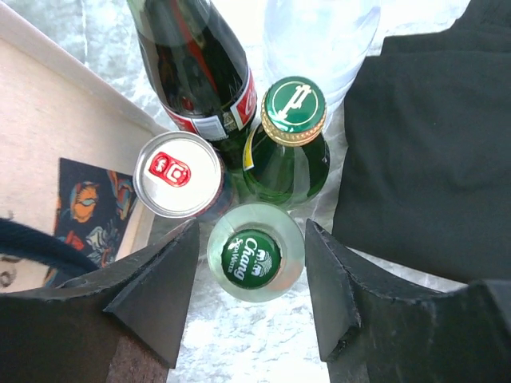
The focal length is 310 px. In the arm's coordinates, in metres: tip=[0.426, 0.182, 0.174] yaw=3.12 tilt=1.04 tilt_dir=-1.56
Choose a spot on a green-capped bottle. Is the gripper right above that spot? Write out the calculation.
Green-capped bottle: at (256, 247)
Spot straight below the gripper: (250, 229)
Error right in the picture ≈ 0.003 m
Error up in the picture ≈ -0.009 m
Picture right, in the arm's axes = (cos(yaw), sin(yaw)) = (cos(3.12), sin(3.12)) = (-1.000, 0.022)
Picture up, in the arm's axes = (-sin(yaw), cos(yaw)) = (-0.022, -1.000)
Move = error right × picture right + error up × picture up = 0.003 × (-1.000, 0.022) + (-0.009) × (-0.022, -1.000) = (-0.003, 0.009) m
Goal = tip + move = (0.426, 0.182) + (-0.003, 0.009) = (0.423, 0.191) m
Length of the move = √((-0.003)² + 0.009²) = 0.009 m
Lined up (within 0.02 m)? 0.009 < 0.02, so yes
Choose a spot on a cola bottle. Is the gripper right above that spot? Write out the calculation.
Cola bottle: at (200, 75)
Spot straight below the gripper: (250, 229)
Error right in the picture ≈ -0.024 m
Error up in the picture ≈ 0.071 m
Picture right, in the arm's axes = (cos(yaw), sin(yaw)) = (cos(3.12), sin(3.12)) = (-1.000, 0.022)
Picture up, in the arm's axes = (-sin(yaw), cos(yaw)) = (-0.022, -1.000)
Move = error right × picture right + error up × picture up = -0.024 × (-1.000, 0.022) + 0.071 × (-0.022, -1.000) = (0.022, -0.072) m
Goal = tip + move = (0.426, 0.182) + (0.022, -0.072) = (0.448, 0.110) m
Length of the move = √(0.022² + (-0.072)²) = 0.075 m
Lined up (within 0.02 m)? 0.075 ≥ 0.02, so no
